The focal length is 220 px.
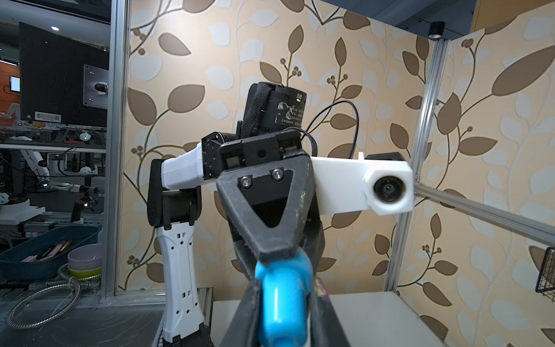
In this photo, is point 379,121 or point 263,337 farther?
point 379,121

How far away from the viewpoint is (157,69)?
0.65m

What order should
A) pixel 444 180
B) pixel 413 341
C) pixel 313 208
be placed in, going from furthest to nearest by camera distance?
pixel 444 180 > pixel 413 341 > pixel 313 208

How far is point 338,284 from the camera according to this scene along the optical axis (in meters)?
0.92

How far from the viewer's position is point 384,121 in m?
0.82

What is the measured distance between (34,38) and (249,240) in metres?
0.88

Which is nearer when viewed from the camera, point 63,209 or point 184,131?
point 184,131

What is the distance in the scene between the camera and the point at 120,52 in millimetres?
611

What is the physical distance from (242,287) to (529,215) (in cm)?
86.3

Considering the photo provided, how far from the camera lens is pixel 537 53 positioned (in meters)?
0.54

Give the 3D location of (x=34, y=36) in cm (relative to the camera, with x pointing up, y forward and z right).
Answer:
(33.6, 60.5, -63.9)

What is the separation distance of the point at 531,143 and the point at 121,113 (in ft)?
3.62

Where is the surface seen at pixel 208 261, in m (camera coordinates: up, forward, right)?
(-0.282, 0.790, -0.237)

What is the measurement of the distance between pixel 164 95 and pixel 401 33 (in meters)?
0.83

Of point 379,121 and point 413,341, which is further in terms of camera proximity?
point 379,121

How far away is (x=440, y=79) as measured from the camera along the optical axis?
809 mm

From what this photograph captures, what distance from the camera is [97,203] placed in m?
1.12

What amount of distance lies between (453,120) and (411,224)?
0.39 metres

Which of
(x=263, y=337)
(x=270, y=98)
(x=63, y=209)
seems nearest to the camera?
(x=263, y=337)

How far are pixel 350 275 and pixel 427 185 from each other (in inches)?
17.77

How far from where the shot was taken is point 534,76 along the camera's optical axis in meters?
0.54

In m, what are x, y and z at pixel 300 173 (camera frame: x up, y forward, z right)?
(0.001, 0.154, 0.017)

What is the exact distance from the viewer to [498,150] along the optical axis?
608 millimetres
